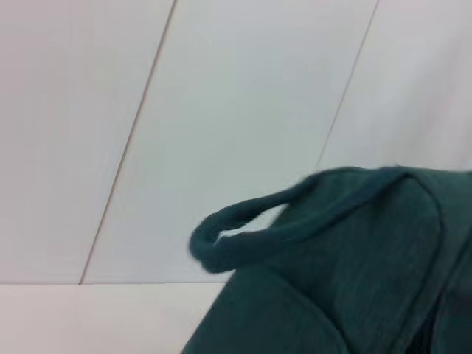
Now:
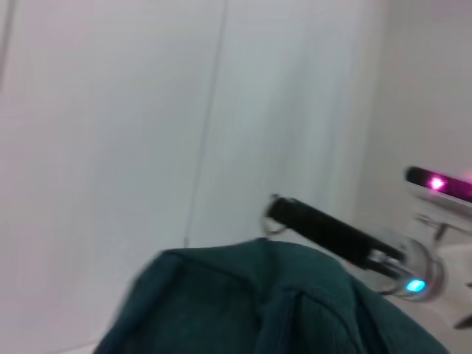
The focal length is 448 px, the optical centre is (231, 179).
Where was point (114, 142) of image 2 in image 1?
[254, 94]
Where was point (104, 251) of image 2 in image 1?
[228, 198]
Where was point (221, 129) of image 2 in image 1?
[357, 99]
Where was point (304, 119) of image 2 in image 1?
[445, 104]
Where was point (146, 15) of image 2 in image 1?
out of view
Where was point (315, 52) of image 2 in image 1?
[470, 32]
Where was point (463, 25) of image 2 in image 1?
out of view
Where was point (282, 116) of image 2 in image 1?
[422, 96]
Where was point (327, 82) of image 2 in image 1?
out of view
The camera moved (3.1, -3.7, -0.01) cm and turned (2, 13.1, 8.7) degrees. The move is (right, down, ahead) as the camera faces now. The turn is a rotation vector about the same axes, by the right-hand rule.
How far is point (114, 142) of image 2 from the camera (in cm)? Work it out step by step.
In image 1: (254, 94)
Lens distortion: small
Corrected for the turn = (254, 94) rotated by (-2, -13.1, -8.7) degrees = (139, 114)
Disparity in y = 114 - 142 = -28 px
Pixels from centre = 114 - 179 = -65 px
Depth = (focal length · move down - pixels from centre · move ahead) / disparity = (448 · (-3.7) - (-65) · (-0.01)) / (-28) = (-1657.6 - 0.65) / (-28) = -1658.25 / (-28) = 59.2 cm
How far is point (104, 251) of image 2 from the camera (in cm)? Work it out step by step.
In image 1: (228, 198)
Lens distortion: small
Corrected for the turn = (228, 198) rotated by (-2, -13.1, -8.7) degrees = (128, 223)
Disparity in y = 223 - 251 = -28 px
Pixels from centre = 223 - 179 = 44 px
Depth = (focal length · move down - pixels from centre · move ahead) / disparity = (448 · (-3.7) - 44 · (-0.01)) / (-28) = (-1657.6 - (-0.44)) / (-28) = -1657.16 / (-28) = 59.2 cm
